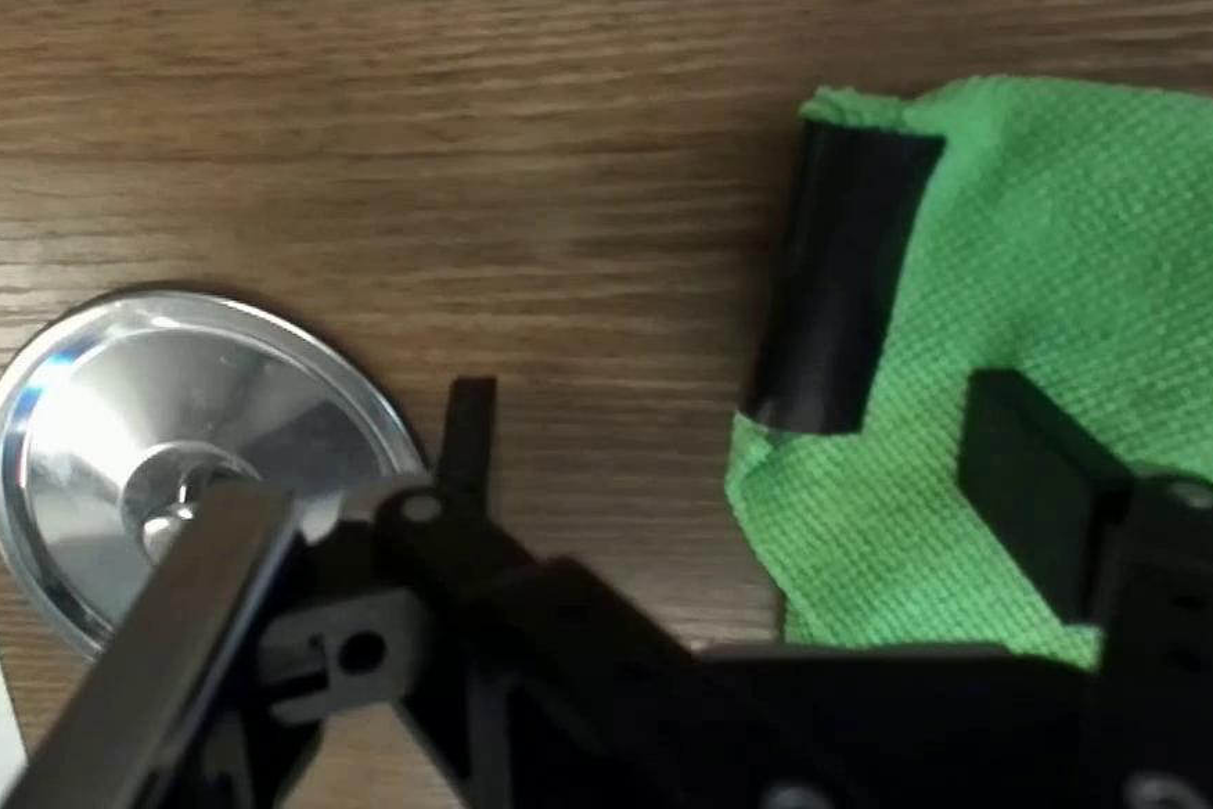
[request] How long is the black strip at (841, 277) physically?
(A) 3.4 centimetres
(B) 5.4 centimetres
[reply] B
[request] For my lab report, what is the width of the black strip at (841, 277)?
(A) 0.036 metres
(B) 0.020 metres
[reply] B
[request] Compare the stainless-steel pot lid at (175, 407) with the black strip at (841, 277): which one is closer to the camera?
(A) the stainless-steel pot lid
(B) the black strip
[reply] B
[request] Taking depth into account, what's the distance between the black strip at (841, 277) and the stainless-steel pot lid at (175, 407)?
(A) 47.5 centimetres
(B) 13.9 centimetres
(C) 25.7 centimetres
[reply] B
